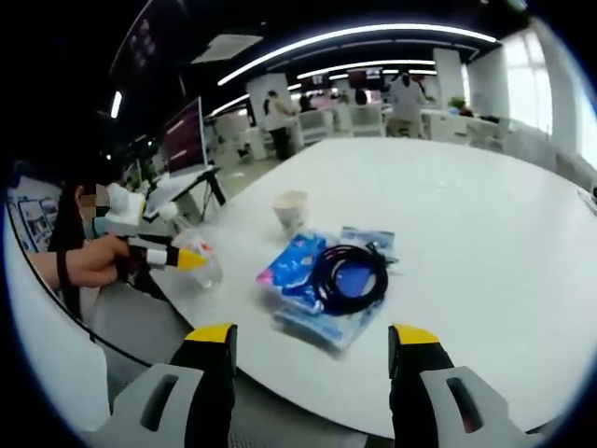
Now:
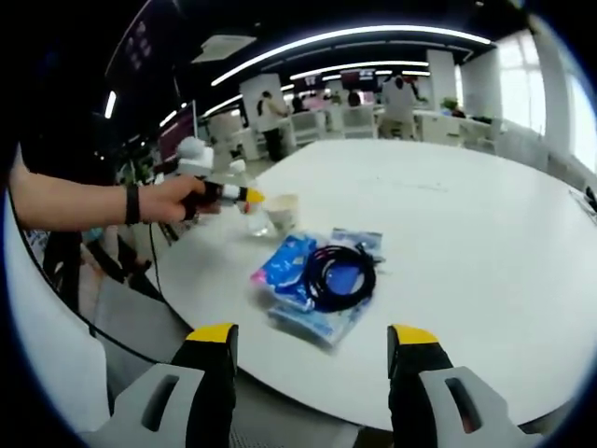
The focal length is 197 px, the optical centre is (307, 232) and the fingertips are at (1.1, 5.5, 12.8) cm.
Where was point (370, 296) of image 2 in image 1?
[382, 298]
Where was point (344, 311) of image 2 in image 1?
[355, 314]
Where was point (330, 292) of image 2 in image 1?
[340, 294]
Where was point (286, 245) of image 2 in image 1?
[294, 245]
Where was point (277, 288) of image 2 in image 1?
[284, 290]
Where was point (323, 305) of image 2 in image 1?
[332, 308]
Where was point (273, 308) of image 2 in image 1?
[280, 310]
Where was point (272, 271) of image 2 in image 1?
[279, 271]
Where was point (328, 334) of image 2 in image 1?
[338, 338]
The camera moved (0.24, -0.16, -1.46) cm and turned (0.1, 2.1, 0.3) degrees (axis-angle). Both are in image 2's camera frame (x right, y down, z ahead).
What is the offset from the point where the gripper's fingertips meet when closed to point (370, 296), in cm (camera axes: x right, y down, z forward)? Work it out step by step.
Match in image 1: (382, 298)
Lens distortion: small
Without the rotation = (382, 298) rotated by (-0.1, -2.1, -0.3) degrees = (374, 297)
Disparity in x = 374 − 370 = 4 px, too small to triangulate
Estimated depth ≈ 26.8 cm
Right of the camera ≈ 9.2 cm
Down from the camera ≈ 9.4 cm
From the fingertips = (right, down, depth) − fingertips = (9.2, 9.4, 26.8) − (1.1, 5.5, 12.8) = (8.1, 3.9, 14.0) cm
Would closing now pinch that exact spot? no
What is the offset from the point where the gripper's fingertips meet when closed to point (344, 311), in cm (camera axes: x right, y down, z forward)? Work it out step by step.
Match in image 1: (355, 314)
Lens distortion: small
Without the rotation = (355, 314) rotated by (-0.1, -2.1, -0.3) degrees = (348, 313)
Disparity in x = 348 − 344 = 4 px, too small to triangulate
Estimated depth ≈ 25.3 cm
Right of the camera ≈ 5.1 cm
Down from the camera ≈ 10.9 cm
From the fingertips = (right, down, depth) − fingertips = (5.1, 10.9, 25.3) − (1.1, 5.5, 12.8) = (4.0, 5.4, 12.5) cm
Would closing now pinch that exact spot? no
